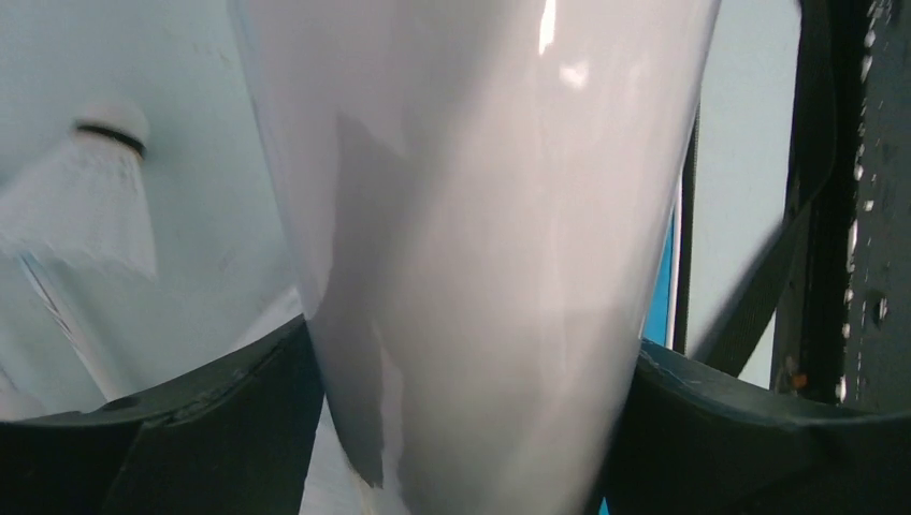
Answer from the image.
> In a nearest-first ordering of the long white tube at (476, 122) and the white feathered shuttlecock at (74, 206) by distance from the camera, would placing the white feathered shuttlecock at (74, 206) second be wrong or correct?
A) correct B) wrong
A
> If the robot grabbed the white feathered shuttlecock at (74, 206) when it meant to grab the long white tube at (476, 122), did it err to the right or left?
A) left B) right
A
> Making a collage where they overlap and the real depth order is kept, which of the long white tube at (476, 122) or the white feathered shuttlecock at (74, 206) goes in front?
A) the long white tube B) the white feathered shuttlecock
A
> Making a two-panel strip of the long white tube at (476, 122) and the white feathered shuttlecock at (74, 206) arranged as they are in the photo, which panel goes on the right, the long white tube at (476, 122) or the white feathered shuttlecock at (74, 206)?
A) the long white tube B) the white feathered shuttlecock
A
